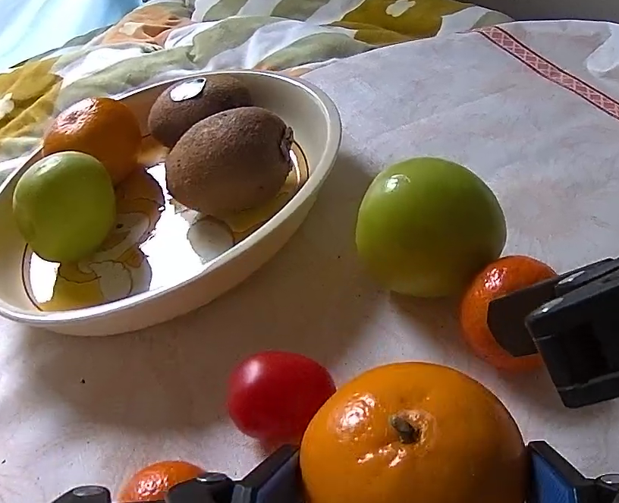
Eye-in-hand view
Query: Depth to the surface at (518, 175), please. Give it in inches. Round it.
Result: approximately 11 inches
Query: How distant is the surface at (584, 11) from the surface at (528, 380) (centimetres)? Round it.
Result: approximately 92 centimetres
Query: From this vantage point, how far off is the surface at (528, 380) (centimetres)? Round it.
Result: approximately 18 centimetres
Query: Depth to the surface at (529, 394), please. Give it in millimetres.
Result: approximately 180 millimetres
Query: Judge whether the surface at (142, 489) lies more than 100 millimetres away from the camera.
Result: yep
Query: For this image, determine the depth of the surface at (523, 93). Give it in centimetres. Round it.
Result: approximately 33 centimetres
